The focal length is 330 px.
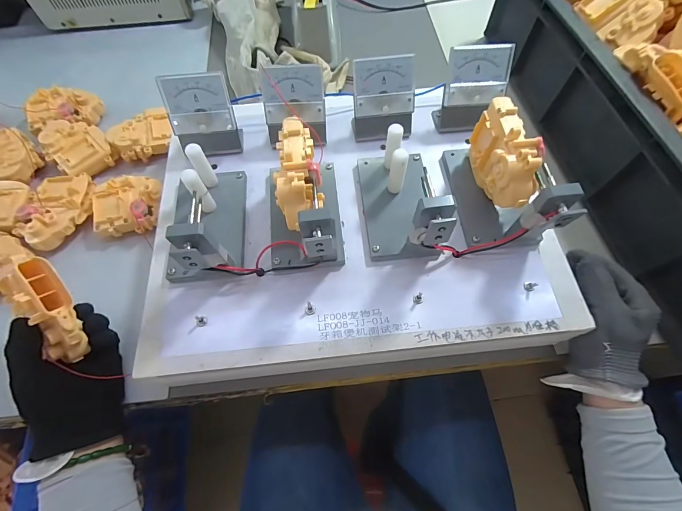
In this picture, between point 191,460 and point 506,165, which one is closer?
point 506,165

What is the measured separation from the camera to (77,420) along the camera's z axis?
11.30 inches

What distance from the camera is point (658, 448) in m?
0.275

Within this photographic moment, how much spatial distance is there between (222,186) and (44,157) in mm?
301

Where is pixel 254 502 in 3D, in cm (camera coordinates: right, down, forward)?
(-11.4, 32.5, 43.5)

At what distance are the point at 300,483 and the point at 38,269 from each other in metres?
0.385

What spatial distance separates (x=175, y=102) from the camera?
0.335m

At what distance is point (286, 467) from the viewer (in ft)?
1.439

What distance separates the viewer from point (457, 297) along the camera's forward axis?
298 mm

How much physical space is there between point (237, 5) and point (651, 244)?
66.7 centimetres

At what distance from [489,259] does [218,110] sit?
1.025 ft

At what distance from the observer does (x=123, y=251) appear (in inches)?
16.14

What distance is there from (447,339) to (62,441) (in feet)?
1.104

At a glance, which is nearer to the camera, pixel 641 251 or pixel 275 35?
pixel 641 251

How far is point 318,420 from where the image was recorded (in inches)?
19.52

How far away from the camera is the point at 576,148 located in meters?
0.418

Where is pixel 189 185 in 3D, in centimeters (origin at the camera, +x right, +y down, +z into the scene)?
(-13.6, -6.3, 29.5)

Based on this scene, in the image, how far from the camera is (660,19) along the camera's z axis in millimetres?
357

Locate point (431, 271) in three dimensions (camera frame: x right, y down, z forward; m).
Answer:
(0.085, 0.015, 0.310)

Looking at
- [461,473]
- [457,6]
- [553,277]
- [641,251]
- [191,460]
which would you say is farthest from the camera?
[191,460]

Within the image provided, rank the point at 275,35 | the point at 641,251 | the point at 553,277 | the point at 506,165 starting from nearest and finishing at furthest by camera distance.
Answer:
the point at 506,165
the point at 553,277
the point at 641,251
the point at 275,35

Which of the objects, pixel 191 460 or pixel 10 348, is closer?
pixel 10 348

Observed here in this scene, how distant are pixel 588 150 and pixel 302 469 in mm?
547
